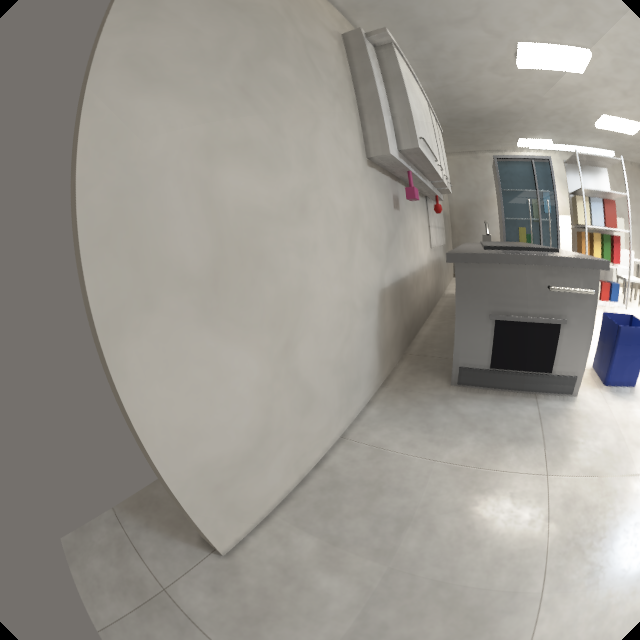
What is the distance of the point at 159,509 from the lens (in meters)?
0.89

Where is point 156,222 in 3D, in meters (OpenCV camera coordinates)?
(-0.404, -0.241, 0.538)

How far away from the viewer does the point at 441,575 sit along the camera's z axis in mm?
533

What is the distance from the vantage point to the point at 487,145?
4290mm

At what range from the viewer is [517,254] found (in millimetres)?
1193

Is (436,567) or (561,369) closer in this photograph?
(436,567)

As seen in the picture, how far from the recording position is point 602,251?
8.123 feet

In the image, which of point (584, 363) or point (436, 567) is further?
point (584, 363)

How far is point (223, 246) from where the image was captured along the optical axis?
721mm

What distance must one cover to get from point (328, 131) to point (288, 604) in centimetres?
202.2

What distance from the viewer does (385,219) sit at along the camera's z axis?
1.80 m

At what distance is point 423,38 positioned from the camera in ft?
4.65

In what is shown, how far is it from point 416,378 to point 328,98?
6.458 feet

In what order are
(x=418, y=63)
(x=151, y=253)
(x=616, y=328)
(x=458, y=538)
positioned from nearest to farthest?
1. (x=151, y=253)
2. (x=458, y=538)
3. (x=616, y=328)
4. (x=418, y=63)

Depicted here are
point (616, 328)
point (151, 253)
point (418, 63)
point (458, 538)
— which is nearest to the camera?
point (151, 253)

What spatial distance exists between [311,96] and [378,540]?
6.492ft

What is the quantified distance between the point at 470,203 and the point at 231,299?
6636 millimetres

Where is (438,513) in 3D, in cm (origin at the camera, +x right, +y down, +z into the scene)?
(48.3, 78.8, 80.2)

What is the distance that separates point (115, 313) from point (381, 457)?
4.180 feet

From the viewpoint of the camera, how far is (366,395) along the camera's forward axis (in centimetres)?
166.5

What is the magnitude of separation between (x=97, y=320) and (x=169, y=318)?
0.19 metres

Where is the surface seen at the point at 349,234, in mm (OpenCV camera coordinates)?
(156, -453, 1349)

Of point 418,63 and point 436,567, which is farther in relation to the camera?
point 418,63
